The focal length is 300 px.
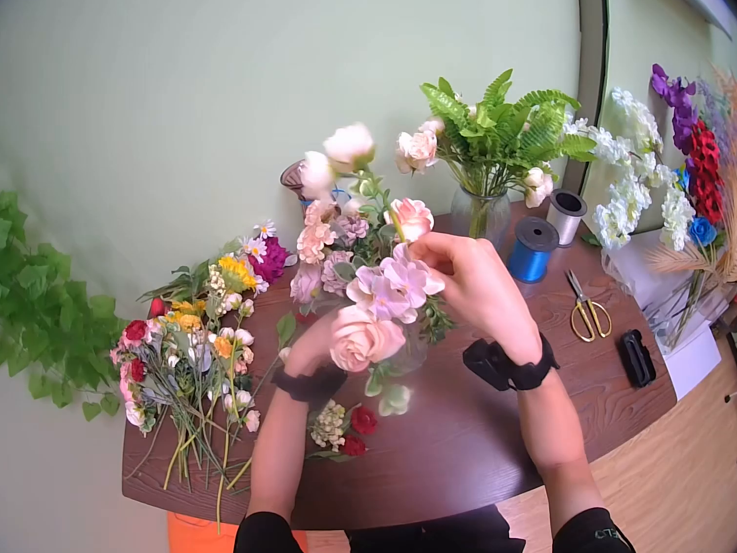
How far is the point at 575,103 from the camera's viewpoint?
0.264m

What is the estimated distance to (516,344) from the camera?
242 mm

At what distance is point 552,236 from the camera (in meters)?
0.479

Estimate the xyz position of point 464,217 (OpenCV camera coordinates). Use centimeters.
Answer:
(15.3, -9.4, 45.4)

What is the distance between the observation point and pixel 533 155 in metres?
0.339

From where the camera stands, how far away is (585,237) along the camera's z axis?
22.02 inches

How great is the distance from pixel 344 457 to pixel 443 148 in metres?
0.469

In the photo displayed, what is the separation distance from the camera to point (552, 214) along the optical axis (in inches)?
21.89

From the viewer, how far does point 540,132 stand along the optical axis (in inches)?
13.02

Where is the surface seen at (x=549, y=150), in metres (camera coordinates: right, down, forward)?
(0.237, -0.165, 0.315)

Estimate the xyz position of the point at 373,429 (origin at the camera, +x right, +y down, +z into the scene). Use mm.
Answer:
(9, 231, 414)

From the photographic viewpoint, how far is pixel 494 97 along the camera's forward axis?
33.5 cm

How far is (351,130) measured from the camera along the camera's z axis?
0.657ft

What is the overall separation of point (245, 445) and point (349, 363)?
371mm
